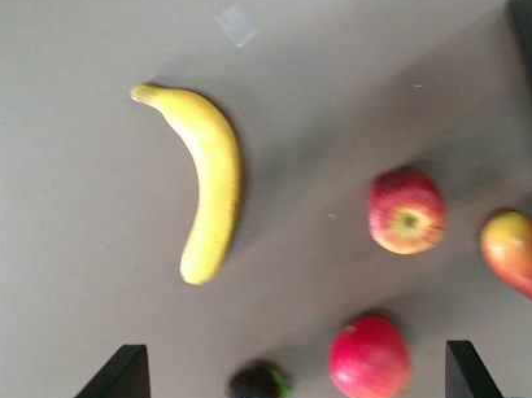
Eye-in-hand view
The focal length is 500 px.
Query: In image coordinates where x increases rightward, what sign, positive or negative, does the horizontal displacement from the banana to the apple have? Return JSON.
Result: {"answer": "positive"}
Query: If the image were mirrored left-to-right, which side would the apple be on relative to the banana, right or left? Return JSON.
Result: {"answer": "left"}
